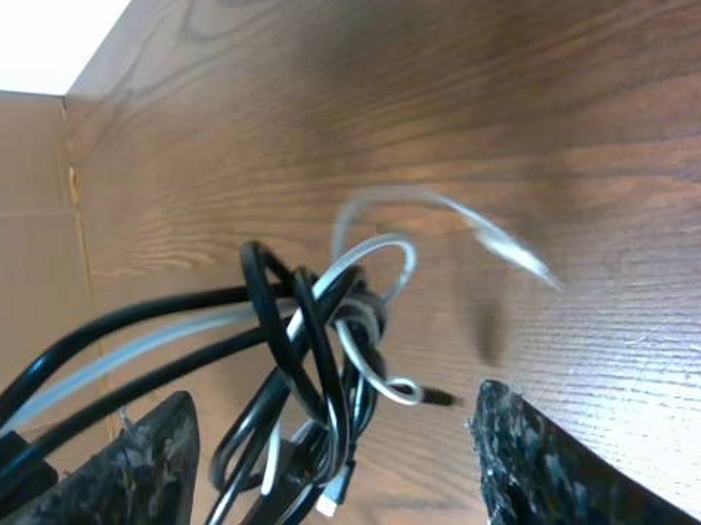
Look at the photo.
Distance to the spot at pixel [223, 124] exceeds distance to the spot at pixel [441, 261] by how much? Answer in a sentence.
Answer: The spot at pixel [223, 124] sits 16.7 cm further back.
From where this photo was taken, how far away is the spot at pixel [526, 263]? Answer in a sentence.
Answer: I'd estimate 26.6 cm.
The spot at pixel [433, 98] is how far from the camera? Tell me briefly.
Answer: 29.3 cm.
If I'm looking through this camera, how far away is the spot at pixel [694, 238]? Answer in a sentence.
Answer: I'd say 21.0 cm.
